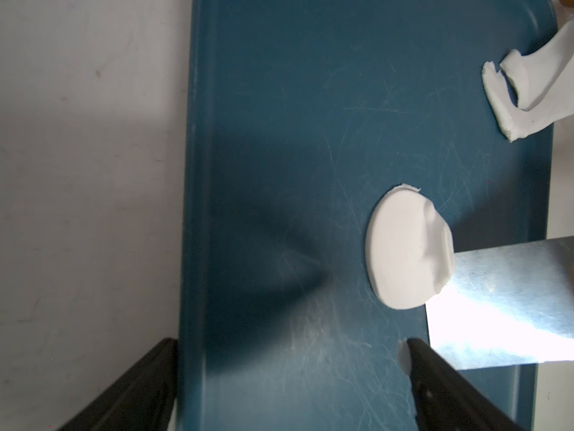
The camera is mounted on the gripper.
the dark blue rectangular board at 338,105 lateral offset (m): 0.022 to the right
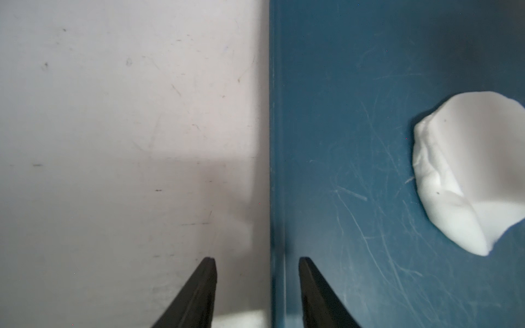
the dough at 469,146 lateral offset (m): 0.133 to the right
